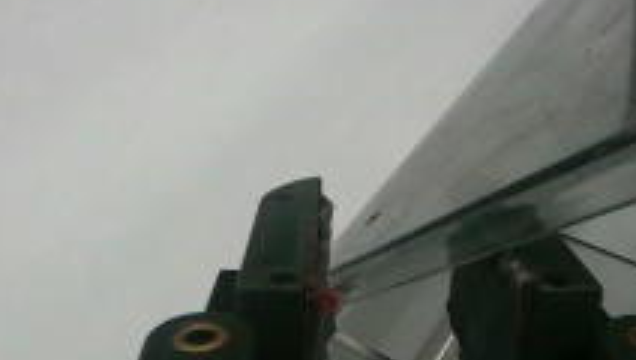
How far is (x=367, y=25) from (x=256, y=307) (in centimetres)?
21.7

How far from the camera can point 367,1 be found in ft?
0.961

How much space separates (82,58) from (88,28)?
24 millimetres

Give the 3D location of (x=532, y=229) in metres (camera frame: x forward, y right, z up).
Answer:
(0.073, 0.024, -0.006)

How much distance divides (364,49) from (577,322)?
0.671 ft

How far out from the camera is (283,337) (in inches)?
3.09

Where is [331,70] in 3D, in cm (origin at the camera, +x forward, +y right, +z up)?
(25.8, 0.6, 4.3)

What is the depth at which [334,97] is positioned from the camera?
0.804ft

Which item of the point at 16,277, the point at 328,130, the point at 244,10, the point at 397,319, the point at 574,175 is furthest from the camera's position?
the point at 244,10

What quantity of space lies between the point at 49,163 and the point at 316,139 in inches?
3.75

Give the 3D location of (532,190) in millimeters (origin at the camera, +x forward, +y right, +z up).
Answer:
(70, 23, -1)

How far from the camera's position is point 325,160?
0.723ft

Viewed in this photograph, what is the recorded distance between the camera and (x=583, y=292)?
0.239 ft

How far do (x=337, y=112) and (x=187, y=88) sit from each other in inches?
2.46

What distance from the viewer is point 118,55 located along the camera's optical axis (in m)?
0.280

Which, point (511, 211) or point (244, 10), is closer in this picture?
point (511, 211)

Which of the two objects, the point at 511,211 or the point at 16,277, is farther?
the point at 16,277

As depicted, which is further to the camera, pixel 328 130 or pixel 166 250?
pixel 328 130

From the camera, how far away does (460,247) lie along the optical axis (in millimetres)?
81

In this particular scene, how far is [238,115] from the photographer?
0.243 meters

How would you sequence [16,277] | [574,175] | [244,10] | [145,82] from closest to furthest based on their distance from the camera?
[574,175] → [16,277] → [145,82] → [244,10]

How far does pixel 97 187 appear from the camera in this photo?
0.726ft

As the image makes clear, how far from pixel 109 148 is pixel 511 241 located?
18.8 cm
